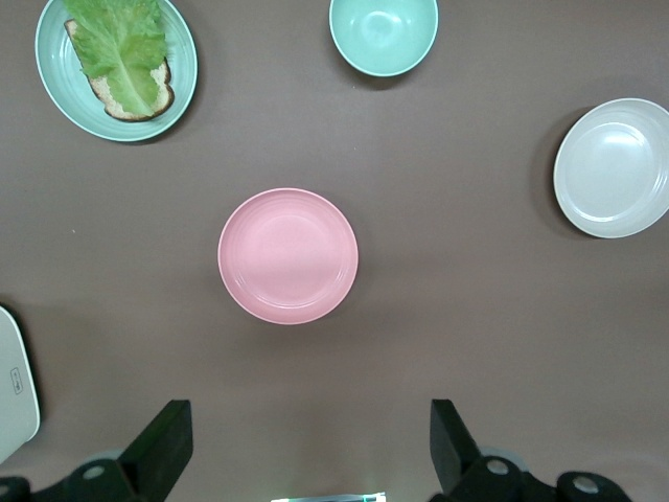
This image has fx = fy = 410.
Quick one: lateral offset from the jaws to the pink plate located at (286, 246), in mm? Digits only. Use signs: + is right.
-65

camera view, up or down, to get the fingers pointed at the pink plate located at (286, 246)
up

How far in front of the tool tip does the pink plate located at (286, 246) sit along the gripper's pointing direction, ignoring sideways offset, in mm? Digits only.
436

